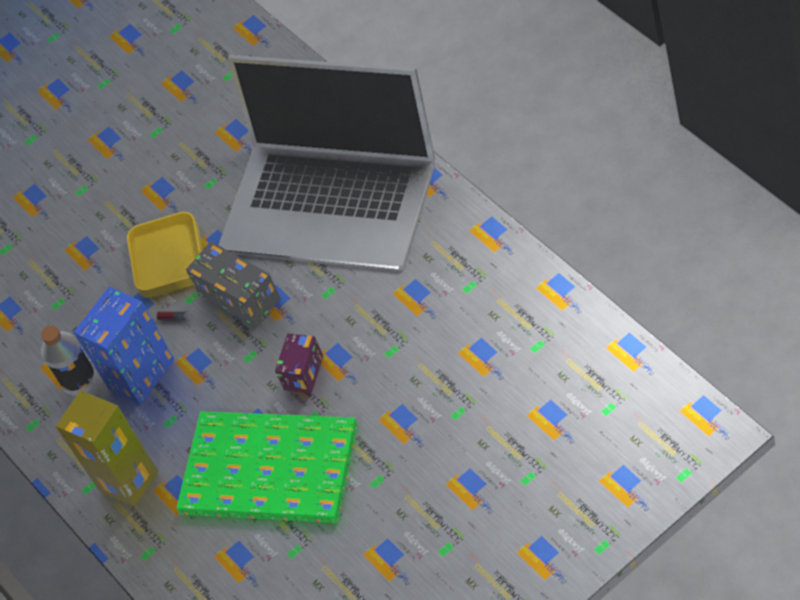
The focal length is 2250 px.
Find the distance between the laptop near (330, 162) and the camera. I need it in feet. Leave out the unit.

13

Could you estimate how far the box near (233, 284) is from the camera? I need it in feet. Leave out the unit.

12

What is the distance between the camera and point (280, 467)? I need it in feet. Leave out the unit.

12

